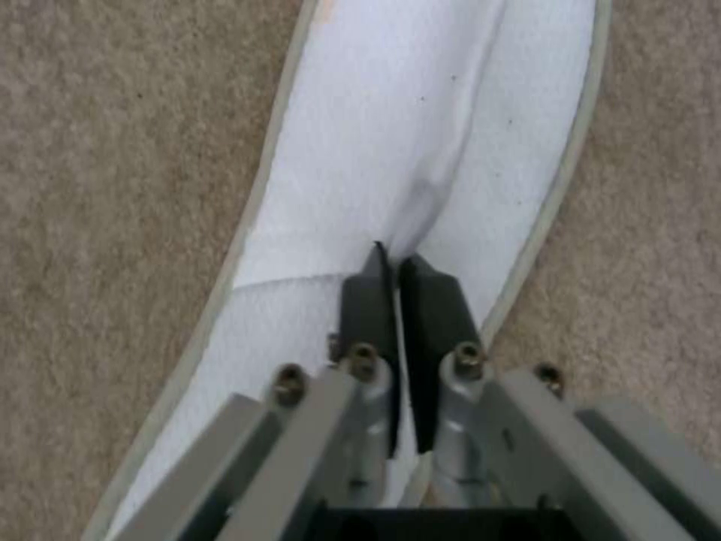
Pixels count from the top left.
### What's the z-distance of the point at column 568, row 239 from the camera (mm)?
Around 160 mm.

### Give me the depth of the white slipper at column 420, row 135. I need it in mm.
Depth: 154 mm.

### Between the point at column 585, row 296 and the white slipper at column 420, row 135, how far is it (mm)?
roughly 90 mm

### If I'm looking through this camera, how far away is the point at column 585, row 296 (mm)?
I'd estimate 157 mm.

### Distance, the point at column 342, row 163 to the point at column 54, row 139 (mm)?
It's about 125 mm.

